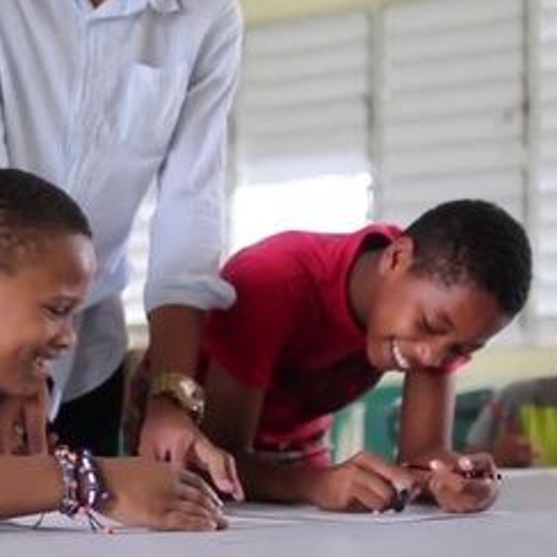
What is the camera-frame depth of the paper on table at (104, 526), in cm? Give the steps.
Edges: (5, 521), (278, 526)
Actual span across the view ≈ 21.3 cm
Span in pixels = √((278 - 5)² + (526 - 521)²) = 273 px
Focal length ≈ 1840 px
Distance from the camera = focal length · actual span / span in pixels = 1840 · 21.3 / 273 = 143.6 cm
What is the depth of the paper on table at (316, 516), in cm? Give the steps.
Edges: (226, 516), (496, 516)
Actual span across the view ≈ 24.4 cm
Span in pixels = 496 - 226 = 270 px
Distance from the camera = focal length · actual span / span in pixels = 1840 · 24.4 / 270 = 166.3 cm
